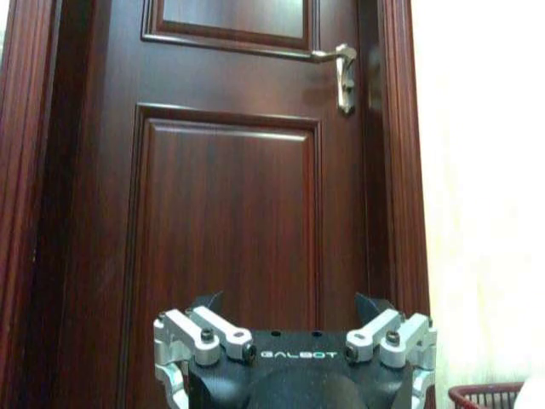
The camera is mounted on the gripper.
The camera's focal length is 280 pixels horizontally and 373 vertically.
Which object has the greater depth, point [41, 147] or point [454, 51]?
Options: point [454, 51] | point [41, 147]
point [454, 51]
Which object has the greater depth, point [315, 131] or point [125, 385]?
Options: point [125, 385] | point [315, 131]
point [315, 131]
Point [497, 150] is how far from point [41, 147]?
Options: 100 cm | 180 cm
100 cm
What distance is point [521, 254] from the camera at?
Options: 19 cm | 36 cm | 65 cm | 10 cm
65 cm
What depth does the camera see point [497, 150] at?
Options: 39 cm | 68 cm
68 cm
